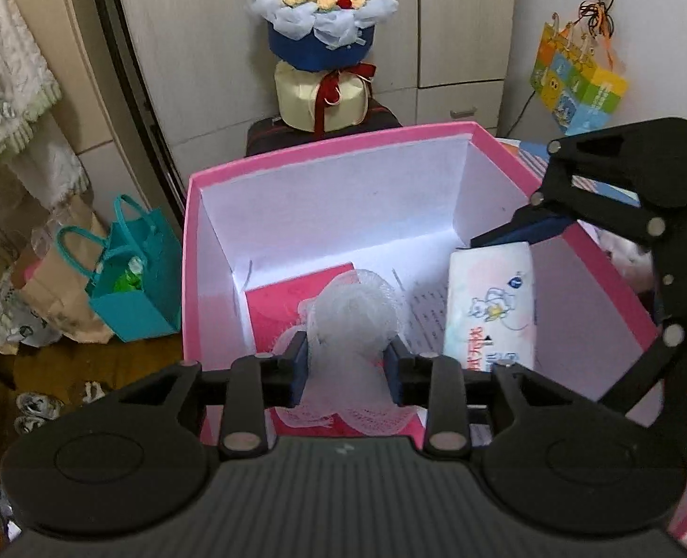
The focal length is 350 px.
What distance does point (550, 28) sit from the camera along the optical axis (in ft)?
1.93

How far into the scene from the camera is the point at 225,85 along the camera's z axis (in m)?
0.71

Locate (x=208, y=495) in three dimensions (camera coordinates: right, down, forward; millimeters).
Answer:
(-21, 34, 44)

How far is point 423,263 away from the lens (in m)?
0.29

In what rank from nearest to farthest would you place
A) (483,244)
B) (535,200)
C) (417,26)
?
(535,200)
(483,244)
(417,26)

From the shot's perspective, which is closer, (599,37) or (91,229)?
(599,37)

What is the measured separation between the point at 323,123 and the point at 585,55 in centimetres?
60.7

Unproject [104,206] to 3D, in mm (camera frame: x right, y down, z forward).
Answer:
(-769, -222, 922)

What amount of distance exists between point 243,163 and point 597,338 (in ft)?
0.78

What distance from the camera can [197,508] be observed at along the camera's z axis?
4.0 cm

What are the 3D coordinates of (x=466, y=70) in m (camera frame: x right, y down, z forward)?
(0.375, -0.623, 0.878)

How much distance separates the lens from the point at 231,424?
0.07 m

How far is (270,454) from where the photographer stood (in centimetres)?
5.6

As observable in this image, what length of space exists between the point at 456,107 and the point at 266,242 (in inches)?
38.19

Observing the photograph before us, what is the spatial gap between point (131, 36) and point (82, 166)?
45.5 cm

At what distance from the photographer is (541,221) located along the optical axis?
0.14 metres

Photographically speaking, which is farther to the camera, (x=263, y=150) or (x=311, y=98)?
(x=263, y=150)

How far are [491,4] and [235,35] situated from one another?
0.72 metres

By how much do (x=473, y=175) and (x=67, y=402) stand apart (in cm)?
126.6

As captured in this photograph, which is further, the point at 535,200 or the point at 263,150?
the point at 263,150

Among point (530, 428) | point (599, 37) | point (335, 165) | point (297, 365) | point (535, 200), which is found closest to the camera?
point (530, 428)

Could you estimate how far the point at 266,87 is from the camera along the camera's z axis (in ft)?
2.47

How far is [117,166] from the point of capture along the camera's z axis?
2.790 ft
